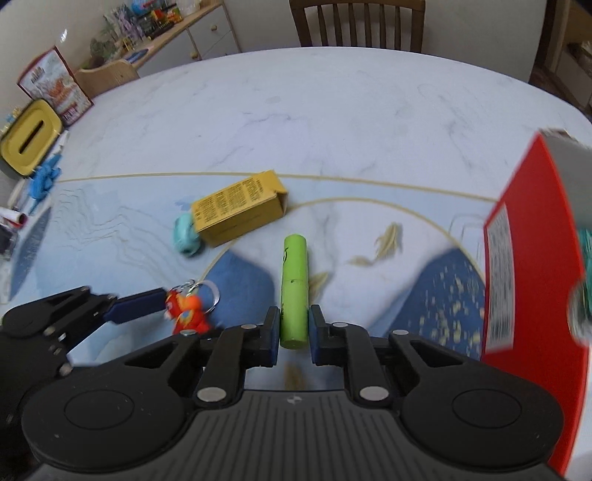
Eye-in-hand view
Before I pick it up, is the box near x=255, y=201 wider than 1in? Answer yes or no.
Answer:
yes
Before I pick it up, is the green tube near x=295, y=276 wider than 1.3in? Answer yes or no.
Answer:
no
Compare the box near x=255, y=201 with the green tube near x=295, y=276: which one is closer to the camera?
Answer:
The green tube, by the look of it.
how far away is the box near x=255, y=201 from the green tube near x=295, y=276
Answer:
Somewhere around 3.2in.
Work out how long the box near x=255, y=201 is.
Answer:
It's about 3.1in long.
